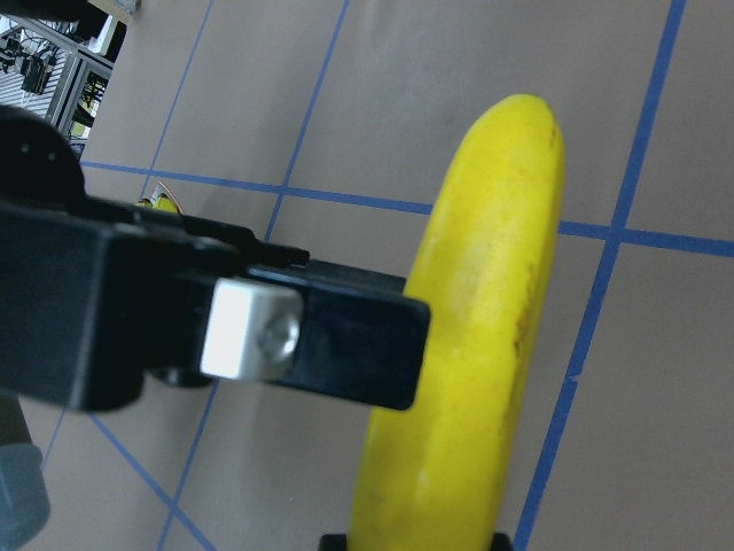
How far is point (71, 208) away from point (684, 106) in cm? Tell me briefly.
Looks like 38.4 cm.
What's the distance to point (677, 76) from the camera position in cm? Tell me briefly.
37.1 cm.
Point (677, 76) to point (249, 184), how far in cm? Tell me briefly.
Around 50.4 cm.
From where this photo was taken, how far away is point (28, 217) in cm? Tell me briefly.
Roughly 8.0 cm from the viewpoint.
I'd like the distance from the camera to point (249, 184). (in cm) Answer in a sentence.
It's 70.6 cm away.
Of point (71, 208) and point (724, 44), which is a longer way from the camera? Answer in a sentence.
I think point (724, 44).
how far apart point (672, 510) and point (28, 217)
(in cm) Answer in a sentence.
It's about 35.6 cm.
